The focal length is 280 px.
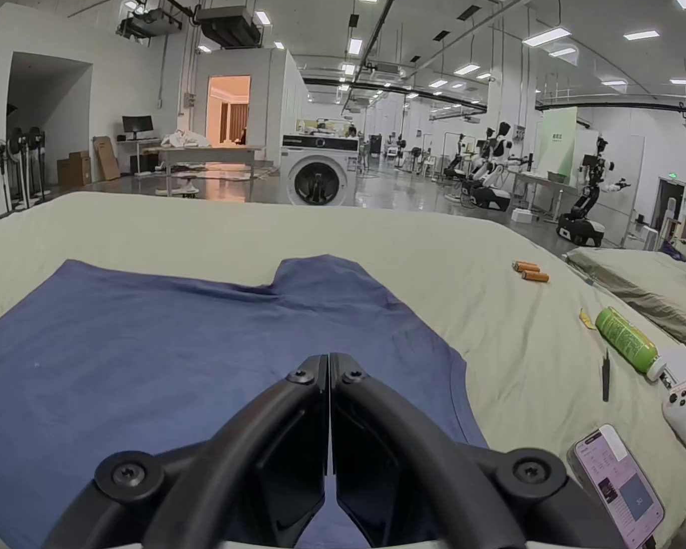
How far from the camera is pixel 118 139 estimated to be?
424.5 centimetres

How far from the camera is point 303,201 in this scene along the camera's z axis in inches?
86.60

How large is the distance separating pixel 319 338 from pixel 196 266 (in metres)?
0.308

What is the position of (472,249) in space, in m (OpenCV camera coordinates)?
(0.371, -0.064, 0.762)

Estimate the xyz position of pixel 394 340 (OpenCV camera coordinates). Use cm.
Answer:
(7.2, 9.3, 38.9)

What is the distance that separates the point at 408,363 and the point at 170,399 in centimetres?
28.4

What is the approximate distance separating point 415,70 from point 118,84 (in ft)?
25.436

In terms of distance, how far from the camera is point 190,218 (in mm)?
782

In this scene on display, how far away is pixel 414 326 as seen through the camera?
0.416m

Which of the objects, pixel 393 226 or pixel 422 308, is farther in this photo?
pixel 393 226

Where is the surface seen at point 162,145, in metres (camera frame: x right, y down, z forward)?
(-1.487, -1.017, 1.855)

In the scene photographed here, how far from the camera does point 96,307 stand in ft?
1.121

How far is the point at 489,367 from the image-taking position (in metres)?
0.341

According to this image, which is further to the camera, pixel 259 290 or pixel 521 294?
pixel 521 294

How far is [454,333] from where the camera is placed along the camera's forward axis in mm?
410

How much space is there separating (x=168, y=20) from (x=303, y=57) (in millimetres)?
4168

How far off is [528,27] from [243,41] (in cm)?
732.1

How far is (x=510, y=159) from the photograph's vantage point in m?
4.111

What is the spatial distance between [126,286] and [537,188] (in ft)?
21.798

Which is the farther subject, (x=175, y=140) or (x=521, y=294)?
(x=175, y=140)

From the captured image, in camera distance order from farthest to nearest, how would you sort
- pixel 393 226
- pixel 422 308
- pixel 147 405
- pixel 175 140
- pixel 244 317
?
pixel 175 140, pixel 393 226, pixel 422 308, pixel 244 317, pixel 147 405

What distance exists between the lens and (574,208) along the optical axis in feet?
10.164

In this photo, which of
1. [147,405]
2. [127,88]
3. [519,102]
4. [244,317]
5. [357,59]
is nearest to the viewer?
[147,405]
